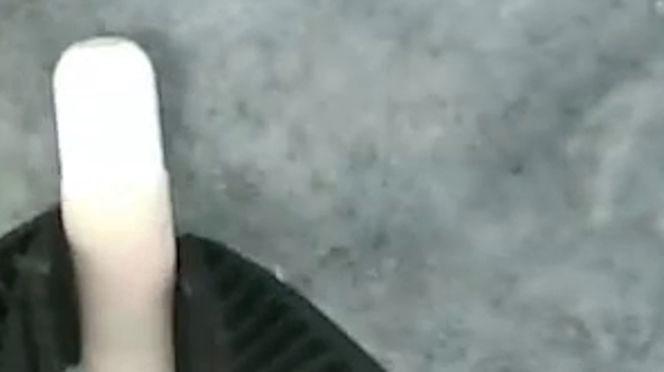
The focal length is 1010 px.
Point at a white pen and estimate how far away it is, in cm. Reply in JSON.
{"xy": [113, 151], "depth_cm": 11.5}
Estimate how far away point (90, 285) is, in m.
0.117
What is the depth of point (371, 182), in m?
0.121
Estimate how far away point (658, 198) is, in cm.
12.4
